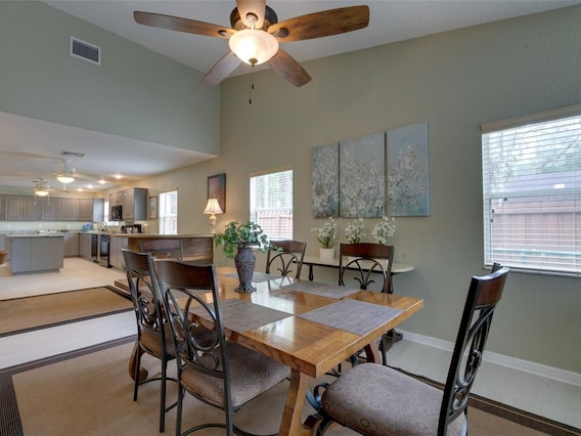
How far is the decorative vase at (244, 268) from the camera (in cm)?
186.6
